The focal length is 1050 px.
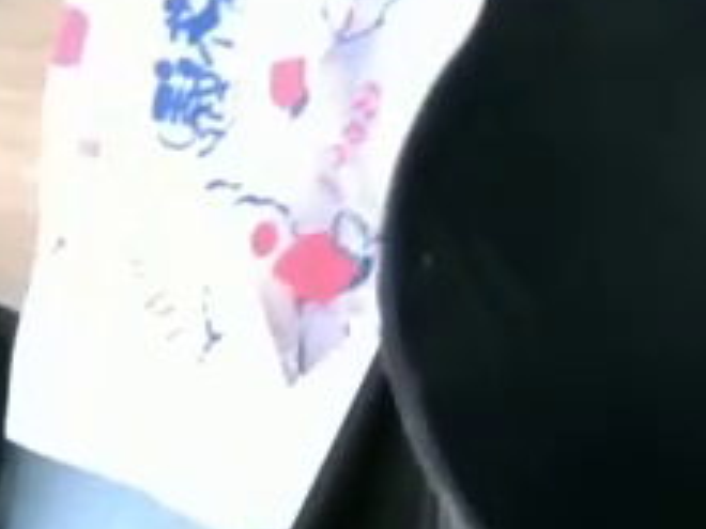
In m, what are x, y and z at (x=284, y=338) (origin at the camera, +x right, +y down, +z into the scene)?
(-0.028, 0.033, 0.486)

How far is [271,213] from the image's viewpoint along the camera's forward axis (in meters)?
0.501

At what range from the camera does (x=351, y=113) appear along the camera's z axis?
0.483 m

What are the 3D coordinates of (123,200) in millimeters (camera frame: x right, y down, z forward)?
(-87, -25, 449)

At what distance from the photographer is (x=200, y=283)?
48.7cm

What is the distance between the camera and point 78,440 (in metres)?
0.425

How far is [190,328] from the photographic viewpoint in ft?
1.572

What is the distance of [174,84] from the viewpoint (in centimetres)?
47.3

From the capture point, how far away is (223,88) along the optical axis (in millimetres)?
490

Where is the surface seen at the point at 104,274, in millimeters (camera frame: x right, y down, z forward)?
(-94, 4, 441)

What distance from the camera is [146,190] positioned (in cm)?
45.9

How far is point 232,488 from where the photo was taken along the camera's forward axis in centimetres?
42.1
